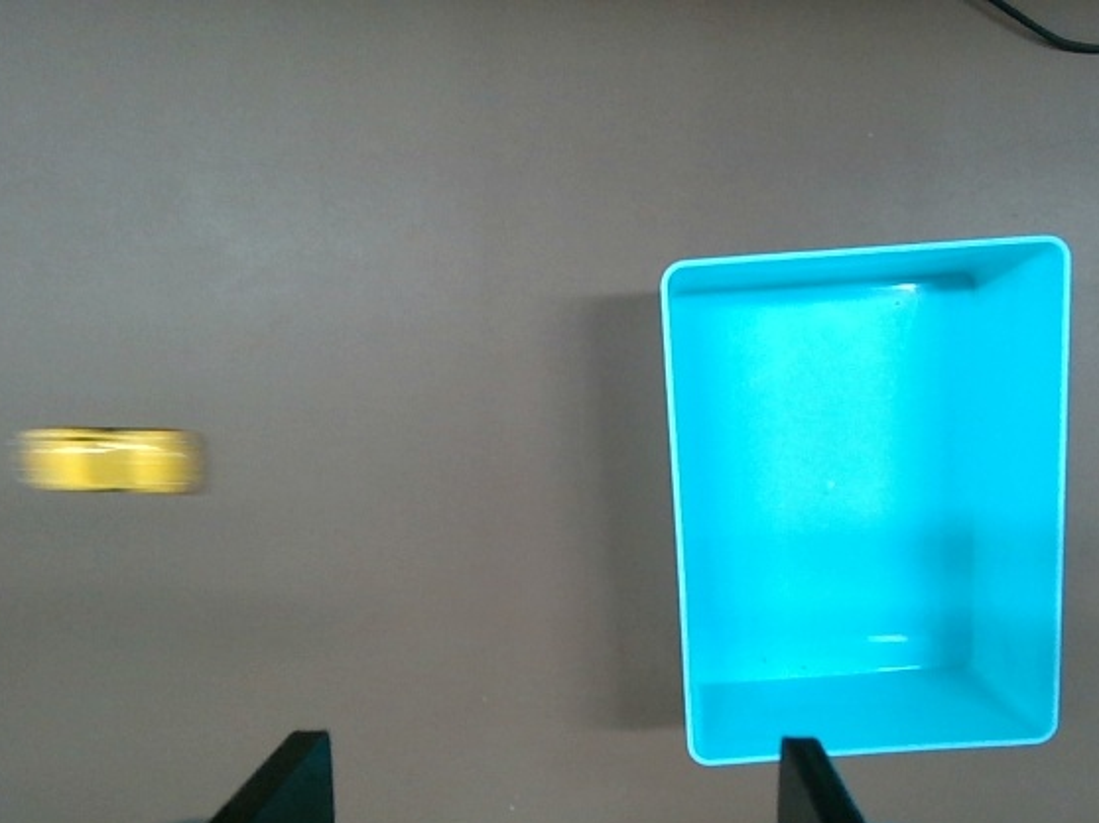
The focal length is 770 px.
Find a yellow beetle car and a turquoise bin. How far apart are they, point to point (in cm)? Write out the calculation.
Yellow beetle car: at (60, 457), depth ≈ 56.8 cm
Turquoise bin: at (869, 398), depth ≈ 55.8 cm
Difference in the image plane ≈ 60.6 cm
Depth difference = 56.8 - 55.8 = 1.0 cm
Straight-line distance = √(difference in the image plane² + depth difference²) = √(60.6² + 1.0²) = 60.6 cm
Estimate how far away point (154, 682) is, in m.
0.598
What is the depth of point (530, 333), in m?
0.554
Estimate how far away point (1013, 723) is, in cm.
49.4
